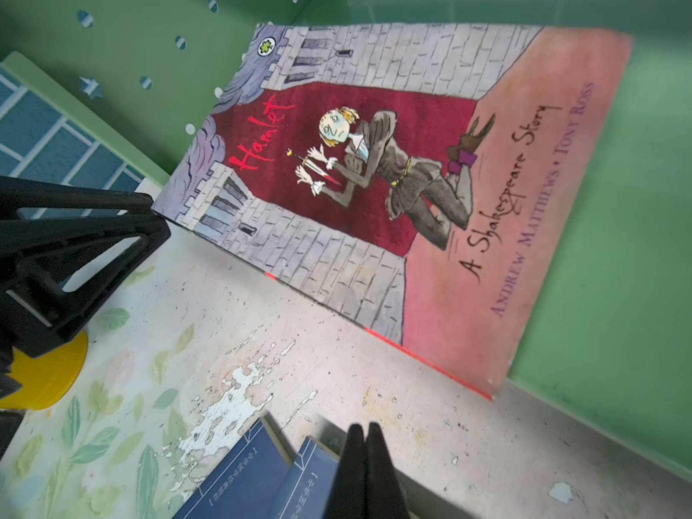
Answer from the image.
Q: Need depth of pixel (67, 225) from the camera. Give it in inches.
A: 5.3 inches
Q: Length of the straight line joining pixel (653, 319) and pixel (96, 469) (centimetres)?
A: 41.4 centimetres
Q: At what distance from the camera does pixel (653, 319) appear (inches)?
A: 3.2 inches
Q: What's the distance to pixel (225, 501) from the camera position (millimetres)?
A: 216 millimetres
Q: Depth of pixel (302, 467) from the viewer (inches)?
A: 7.9 inches
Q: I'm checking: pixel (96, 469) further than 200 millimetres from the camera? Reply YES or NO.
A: YES
